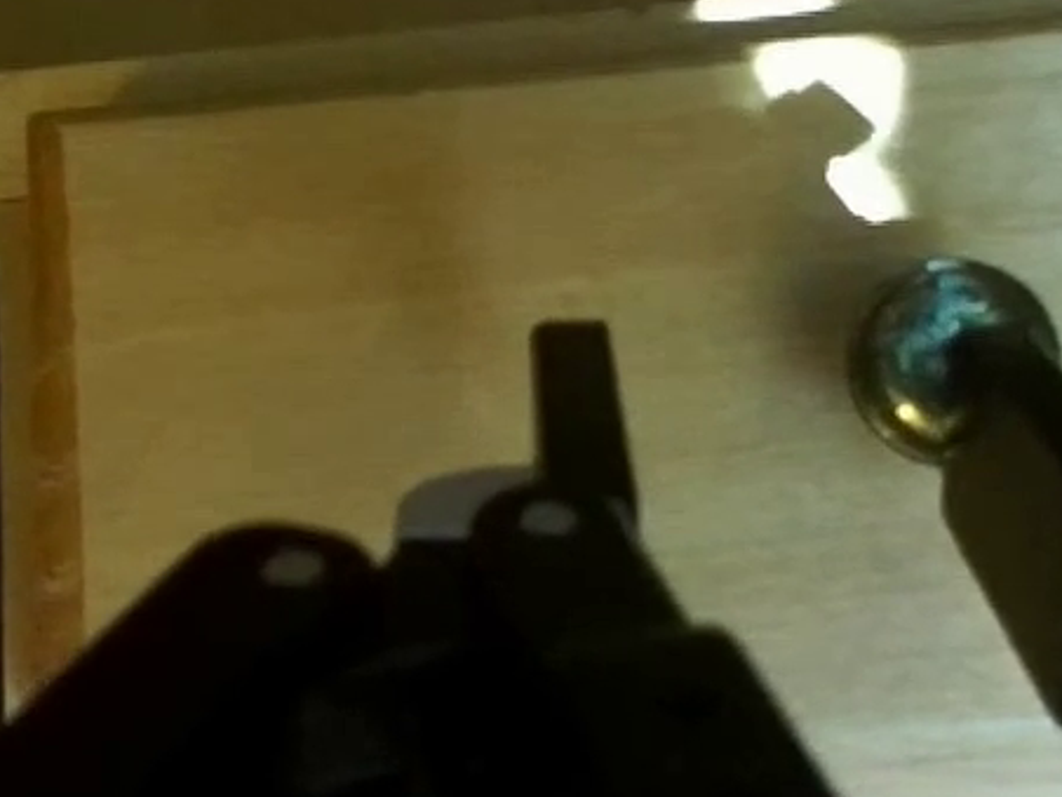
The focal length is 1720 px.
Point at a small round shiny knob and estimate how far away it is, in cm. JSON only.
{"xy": [952, 299], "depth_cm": 17.8}
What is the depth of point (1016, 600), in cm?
15.5
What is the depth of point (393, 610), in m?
0.122
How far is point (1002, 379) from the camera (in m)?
0.159
